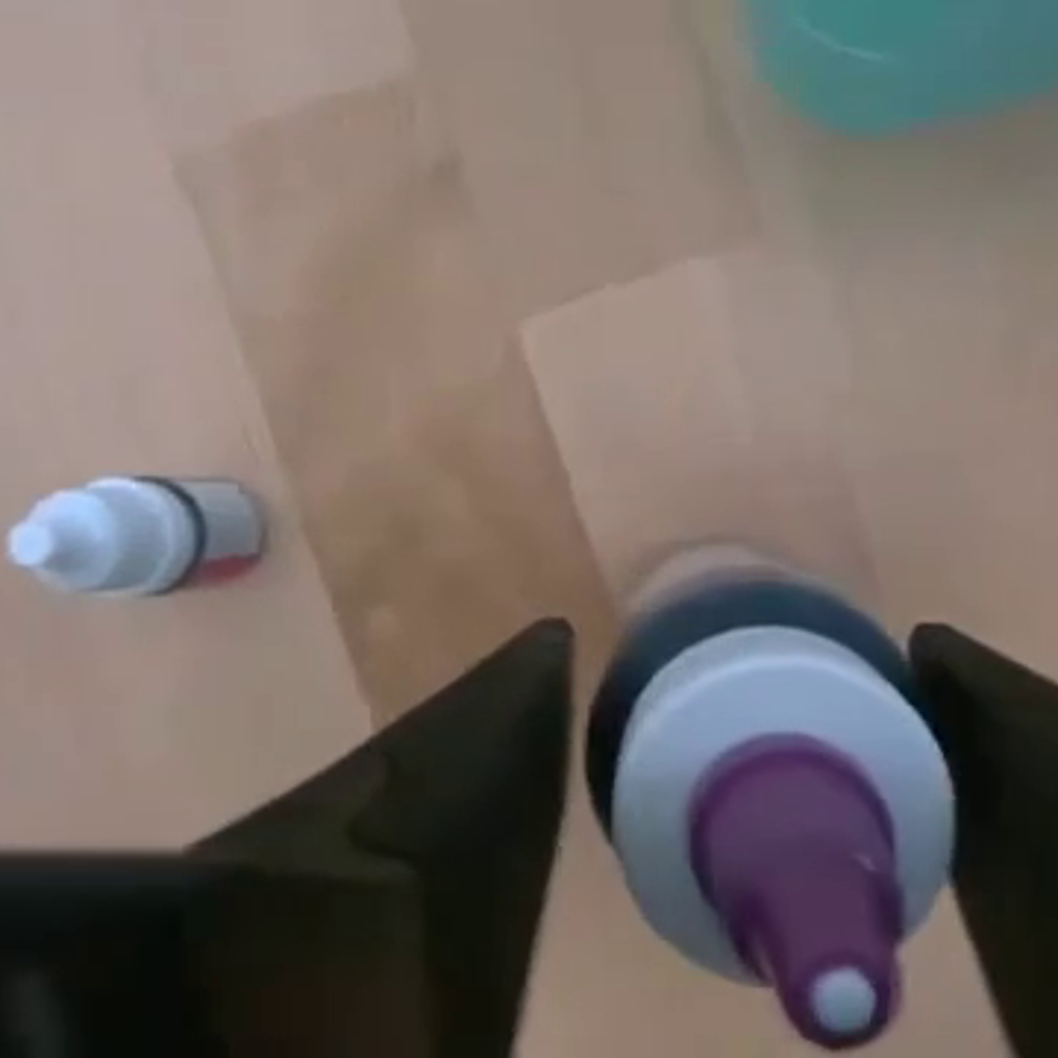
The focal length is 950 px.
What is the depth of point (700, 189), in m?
0.16
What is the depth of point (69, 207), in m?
0.17
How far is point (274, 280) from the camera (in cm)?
16.6
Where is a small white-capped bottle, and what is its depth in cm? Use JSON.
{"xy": [127, 533], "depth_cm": 13.4}
